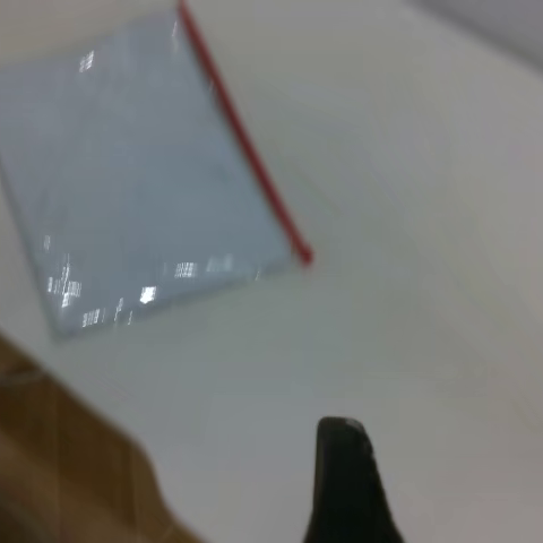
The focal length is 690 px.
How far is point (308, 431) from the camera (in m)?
0.546
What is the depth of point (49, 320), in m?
0.584
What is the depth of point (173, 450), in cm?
53.5
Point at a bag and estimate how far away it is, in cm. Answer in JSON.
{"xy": [128, 170], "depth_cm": 65.8}
